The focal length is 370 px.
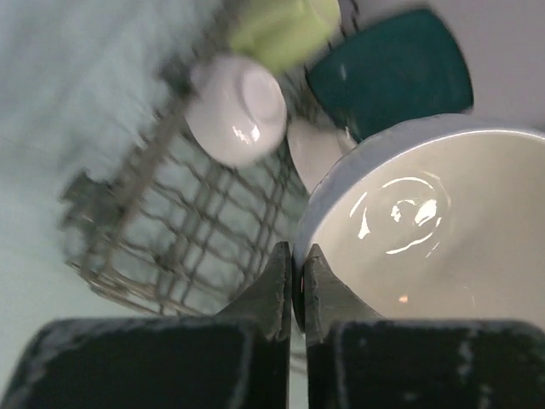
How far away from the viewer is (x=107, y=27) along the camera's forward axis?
324 mm

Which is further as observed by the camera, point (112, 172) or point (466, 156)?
point (112, 172)

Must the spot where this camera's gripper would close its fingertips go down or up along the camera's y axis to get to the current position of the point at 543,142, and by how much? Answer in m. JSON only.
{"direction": "up", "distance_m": 0.037}

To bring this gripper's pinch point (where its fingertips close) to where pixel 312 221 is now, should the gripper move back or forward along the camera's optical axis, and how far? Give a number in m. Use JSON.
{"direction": "back", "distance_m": 0.033}

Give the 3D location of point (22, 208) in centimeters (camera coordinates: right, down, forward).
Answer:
(-16.7, 0.3, 26.1)

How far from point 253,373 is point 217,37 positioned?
1.360 feet

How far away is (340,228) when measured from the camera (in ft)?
0.473

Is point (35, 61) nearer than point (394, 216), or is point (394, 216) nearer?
point (394, 216)

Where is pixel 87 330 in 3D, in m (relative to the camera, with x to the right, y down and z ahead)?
(-0.017, 0.012, 0.035)

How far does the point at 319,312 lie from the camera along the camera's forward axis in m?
0.078

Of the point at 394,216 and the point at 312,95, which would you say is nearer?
the point at 394,216

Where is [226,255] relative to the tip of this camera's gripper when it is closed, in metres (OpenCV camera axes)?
(-0.056, 0.032, 0.220)

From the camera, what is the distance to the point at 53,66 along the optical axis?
29.0 cm

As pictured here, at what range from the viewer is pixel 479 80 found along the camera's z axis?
2.279 ft

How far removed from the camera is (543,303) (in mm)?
137

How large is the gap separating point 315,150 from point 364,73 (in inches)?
5.36

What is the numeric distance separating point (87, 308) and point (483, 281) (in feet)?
0.859

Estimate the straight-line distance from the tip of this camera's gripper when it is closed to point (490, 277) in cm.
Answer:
8.4

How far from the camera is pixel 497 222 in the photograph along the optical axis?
14.4 cm

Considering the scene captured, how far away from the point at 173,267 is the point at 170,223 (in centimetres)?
3.8

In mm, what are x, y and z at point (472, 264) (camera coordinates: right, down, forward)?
(88, 26, 153)

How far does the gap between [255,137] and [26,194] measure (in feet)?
0.605

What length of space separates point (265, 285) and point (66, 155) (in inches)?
9.76

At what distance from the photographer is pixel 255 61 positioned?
1.185 ft

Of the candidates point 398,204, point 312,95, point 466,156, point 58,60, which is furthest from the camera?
point 312,95

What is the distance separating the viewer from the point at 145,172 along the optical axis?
12.58 inches

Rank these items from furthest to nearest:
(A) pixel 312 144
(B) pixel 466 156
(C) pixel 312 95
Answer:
(C) pixel 312 95, (A) pixel 312 144, (B) pixel 466 156
